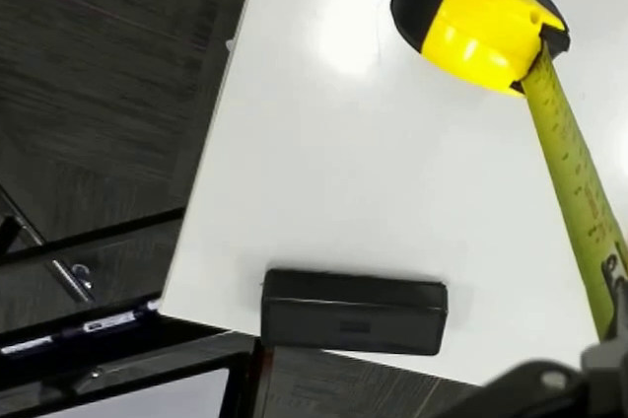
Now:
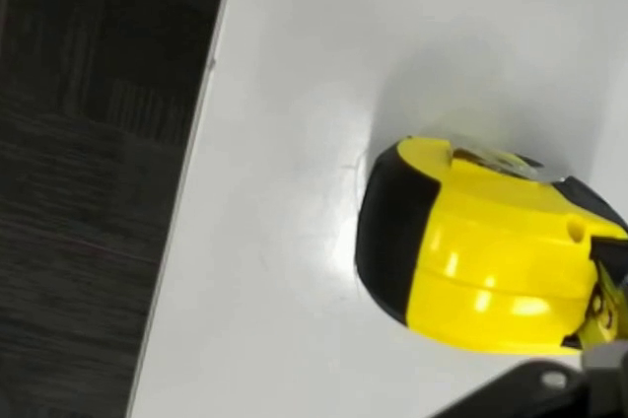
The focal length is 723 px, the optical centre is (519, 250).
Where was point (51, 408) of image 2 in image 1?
[58, 161]
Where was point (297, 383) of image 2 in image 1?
[333, 101]
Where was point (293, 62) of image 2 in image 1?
out of view
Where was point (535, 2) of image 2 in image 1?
out of view
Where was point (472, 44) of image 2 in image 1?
out of view
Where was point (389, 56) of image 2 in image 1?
out of view
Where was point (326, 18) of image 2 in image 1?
out of view
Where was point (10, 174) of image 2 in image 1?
out of view
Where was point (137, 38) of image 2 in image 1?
out of view
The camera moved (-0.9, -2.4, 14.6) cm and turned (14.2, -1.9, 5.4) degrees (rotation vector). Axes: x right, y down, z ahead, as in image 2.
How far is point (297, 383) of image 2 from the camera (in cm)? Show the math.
In image 1: (333, 101)
Lens distortion: small
Corrected for the turn = (333, 101) rotated by (-14.2, 1.9, -5.4) degrees = (357, 299)
Disparity in y = 299 - 383 = -84 px
Pixels from centre = 299 - 250 = 49 px
Depth = (focal length · move down - pixels from centre · move ahead) / disparity = (723 · (-2.4) - 49 · 14.6) / (-84) = (-1735.2 - 715.4) / (-84) = -2450.6 / (-84) = 29.2 cm
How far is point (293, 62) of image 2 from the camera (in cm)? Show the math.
In image 1: out of view, so can't triangulate
Depth ≈ 23.9 cm
